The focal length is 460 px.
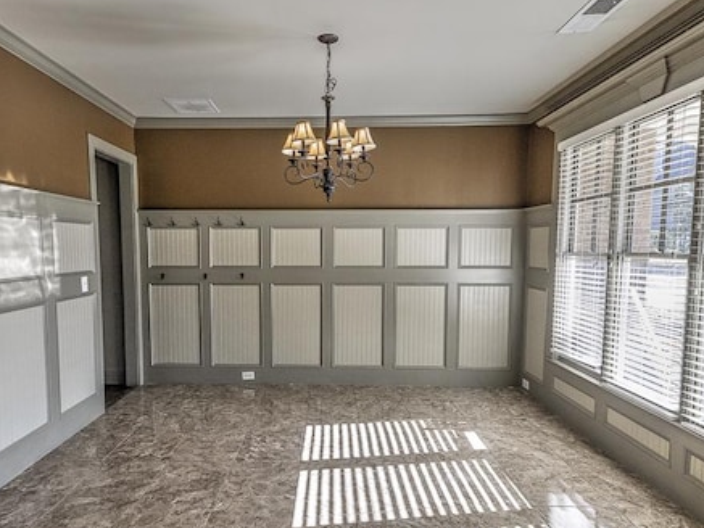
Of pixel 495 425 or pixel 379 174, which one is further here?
pixel 379 174

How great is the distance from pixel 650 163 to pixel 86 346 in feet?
14.7

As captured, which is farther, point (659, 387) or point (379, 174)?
point (379, 174)

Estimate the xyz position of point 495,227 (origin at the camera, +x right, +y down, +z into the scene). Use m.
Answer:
(1.51, -0.38, 5.16)

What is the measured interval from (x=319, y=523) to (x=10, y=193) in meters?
2.82

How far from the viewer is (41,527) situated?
2.35m

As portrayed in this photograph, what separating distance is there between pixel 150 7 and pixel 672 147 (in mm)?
3252

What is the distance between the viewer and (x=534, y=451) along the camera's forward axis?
3595 millimetres

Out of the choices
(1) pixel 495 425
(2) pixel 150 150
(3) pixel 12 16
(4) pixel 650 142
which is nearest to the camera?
(3) pixel 12 16

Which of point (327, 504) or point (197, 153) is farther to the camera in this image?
point (197, 153)

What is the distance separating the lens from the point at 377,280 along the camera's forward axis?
16.9 feet

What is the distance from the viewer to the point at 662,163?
3.16 m

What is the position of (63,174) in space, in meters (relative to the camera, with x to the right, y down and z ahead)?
(-2.32, -0.72, 3.53)

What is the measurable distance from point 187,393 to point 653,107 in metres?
4.62

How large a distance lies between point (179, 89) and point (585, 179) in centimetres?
356

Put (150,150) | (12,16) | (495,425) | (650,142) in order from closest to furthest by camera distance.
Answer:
1. (12,16)
2. (650,142)
3. (495,425)
4. (150,150)

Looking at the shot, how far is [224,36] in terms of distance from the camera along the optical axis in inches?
119

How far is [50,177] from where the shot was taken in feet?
11.0

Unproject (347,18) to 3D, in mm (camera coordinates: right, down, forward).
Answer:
(-44, -1485, 2867)

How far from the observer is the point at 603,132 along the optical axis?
3.78m

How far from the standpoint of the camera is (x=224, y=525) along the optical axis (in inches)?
97.3

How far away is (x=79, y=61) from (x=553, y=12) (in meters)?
3.26

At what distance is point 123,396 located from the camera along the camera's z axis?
4576 millimetres
